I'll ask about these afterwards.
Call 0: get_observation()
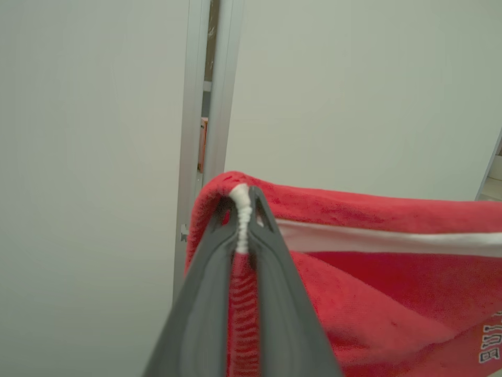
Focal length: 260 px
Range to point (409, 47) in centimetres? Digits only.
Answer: 55.6
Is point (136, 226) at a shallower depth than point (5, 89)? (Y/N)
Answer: N
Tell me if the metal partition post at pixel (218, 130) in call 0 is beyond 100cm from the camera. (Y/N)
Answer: N
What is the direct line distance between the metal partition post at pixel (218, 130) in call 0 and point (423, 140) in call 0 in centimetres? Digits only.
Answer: 52.6
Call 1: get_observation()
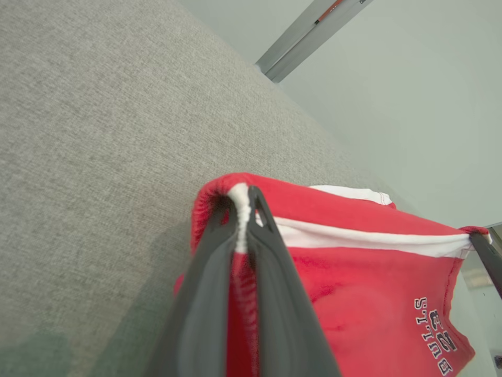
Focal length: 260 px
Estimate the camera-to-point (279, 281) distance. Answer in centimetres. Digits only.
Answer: 6.7
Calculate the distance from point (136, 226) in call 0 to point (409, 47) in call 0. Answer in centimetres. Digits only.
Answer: 67.5
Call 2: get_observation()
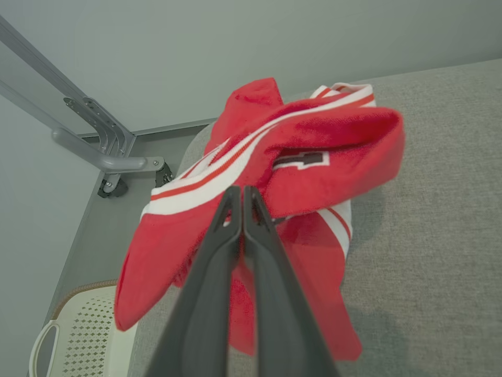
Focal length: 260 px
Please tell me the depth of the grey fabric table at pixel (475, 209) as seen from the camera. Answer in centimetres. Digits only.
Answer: 16.3
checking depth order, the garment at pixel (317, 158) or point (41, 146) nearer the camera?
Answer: garment at pixel (317, 158)
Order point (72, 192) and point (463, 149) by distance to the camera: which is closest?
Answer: point (463, 149)
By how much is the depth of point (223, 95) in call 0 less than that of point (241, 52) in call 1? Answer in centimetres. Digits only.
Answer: 13.1
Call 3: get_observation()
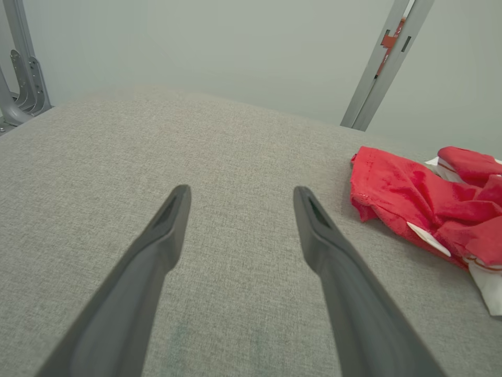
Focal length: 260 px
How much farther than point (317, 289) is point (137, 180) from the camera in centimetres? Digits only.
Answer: 4.4
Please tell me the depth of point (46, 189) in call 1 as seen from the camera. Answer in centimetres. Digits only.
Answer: 9.8
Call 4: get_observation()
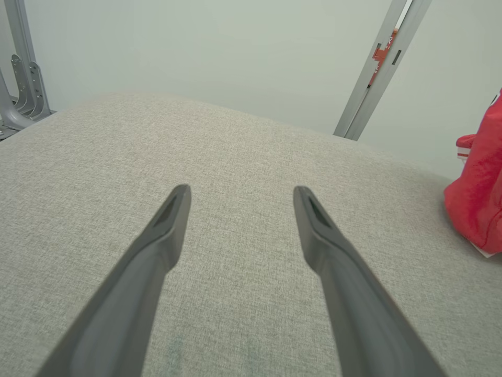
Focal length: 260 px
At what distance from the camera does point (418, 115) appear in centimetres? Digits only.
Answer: 70.1
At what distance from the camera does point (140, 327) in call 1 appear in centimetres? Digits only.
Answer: 10.4
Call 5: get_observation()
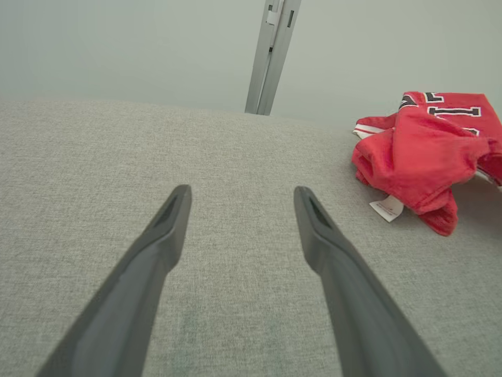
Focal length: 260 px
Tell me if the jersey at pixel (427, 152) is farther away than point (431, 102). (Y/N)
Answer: N
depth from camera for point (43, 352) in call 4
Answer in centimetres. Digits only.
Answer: 13.8
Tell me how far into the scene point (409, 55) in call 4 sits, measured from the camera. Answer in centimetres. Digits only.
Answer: 62.2
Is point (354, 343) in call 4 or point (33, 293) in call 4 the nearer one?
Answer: point (354, 343) in call 4
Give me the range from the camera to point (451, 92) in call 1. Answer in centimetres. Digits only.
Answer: 59.4
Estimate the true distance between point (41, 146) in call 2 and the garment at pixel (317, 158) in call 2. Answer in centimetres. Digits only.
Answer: 68.2
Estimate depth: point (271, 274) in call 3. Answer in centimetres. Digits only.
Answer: 18.8
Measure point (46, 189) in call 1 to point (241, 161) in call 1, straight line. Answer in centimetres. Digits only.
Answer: 11.9
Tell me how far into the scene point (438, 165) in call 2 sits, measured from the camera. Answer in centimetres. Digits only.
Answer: 18.4
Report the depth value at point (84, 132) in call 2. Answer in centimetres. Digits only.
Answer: 70.0
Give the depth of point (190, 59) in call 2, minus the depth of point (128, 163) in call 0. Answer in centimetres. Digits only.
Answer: 13.4
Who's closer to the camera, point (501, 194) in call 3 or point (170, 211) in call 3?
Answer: point (170, 211) in call 3
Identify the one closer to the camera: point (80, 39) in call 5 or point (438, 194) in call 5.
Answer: point (438, 194) in call 5
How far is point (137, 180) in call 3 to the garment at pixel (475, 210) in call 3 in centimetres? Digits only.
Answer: 29.2
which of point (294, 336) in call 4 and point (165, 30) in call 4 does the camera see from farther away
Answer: point (165, 30) in call 4
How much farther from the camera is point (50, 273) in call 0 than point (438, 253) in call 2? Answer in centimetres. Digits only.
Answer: 23.9
